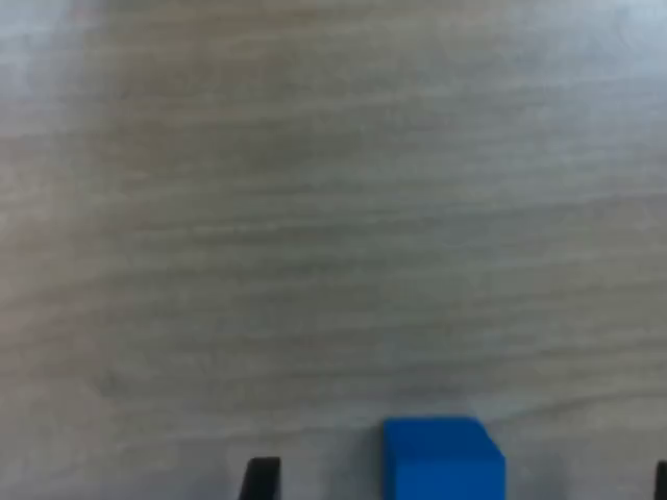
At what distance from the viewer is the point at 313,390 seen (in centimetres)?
16.7

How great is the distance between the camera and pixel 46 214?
159 mm

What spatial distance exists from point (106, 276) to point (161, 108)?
4.4 cm

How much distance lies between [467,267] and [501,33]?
0.192 feet

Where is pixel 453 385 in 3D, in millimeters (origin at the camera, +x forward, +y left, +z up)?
(169, -32, -35)

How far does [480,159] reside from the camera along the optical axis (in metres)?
0.162

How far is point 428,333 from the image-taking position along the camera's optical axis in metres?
0.167

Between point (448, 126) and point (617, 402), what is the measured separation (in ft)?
0.282

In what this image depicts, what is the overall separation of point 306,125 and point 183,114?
3.0cm

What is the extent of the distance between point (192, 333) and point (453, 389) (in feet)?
0.229

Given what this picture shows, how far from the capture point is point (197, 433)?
16.7cm

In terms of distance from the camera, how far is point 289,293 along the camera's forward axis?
0.164 meters

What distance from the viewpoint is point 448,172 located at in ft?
0.530

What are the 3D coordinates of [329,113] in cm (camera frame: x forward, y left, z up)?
(15.9, 0.1, 3.5)

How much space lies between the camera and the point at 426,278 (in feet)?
0.541

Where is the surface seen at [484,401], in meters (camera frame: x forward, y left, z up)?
(0.169, -0.040, -0.040)

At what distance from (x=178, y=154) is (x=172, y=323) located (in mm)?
43

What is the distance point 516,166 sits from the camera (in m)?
0.162
